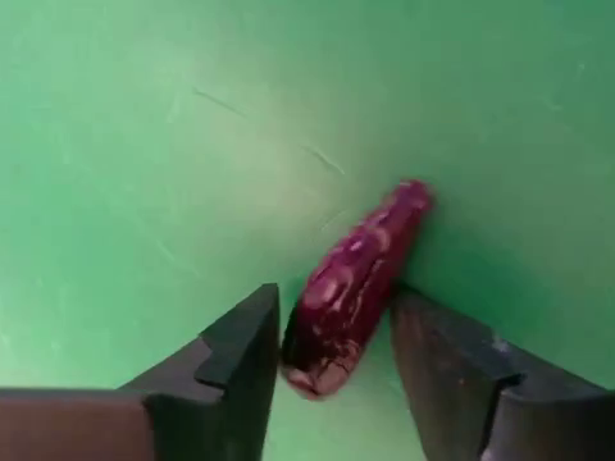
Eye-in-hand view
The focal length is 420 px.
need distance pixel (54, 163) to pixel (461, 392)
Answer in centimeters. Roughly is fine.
14 centimeters
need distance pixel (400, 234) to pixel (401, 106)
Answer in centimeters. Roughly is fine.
4 centimeters
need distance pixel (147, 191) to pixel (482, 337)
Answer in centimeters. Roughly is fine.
10 centimeters
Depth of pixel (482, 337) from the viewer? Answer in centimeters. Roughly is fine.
7 centimeters
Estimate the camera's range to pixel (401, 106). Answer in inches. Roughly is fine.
4 inches
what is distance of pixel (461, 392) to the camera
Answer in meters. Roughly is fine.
0.07 meters
